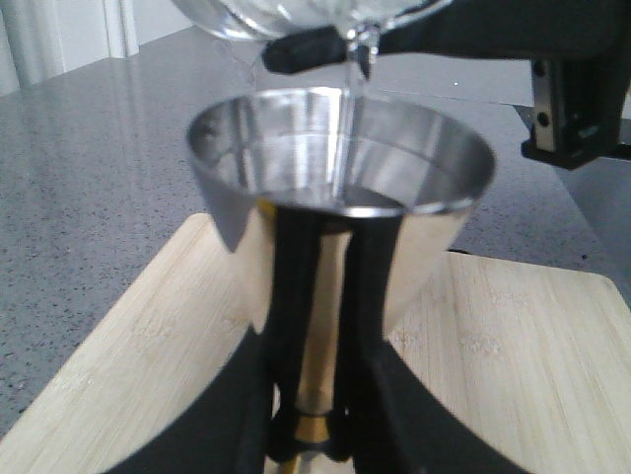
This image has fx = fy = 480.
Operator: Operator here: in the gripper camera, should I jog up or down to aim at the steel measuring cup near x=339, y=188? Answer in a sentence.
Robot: The answer is up.
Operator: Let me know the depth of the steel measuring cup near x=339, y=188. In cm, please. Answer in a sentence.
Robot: That's 9.3 cm.
